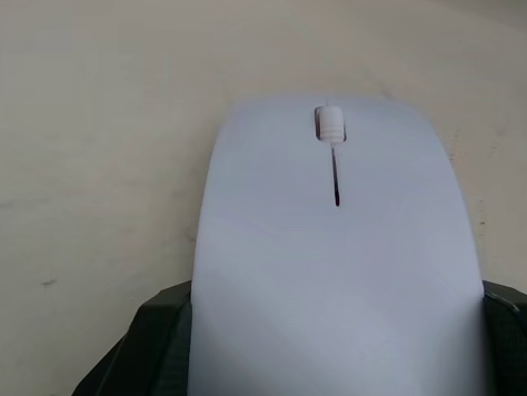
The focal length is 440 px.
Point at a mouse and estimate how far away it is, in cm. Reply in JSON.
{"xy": [341, 388], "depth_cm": 7.1}
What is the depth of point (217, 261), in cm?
8.6
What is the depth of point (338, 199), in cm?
9.4
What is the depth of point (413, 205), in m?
0.094
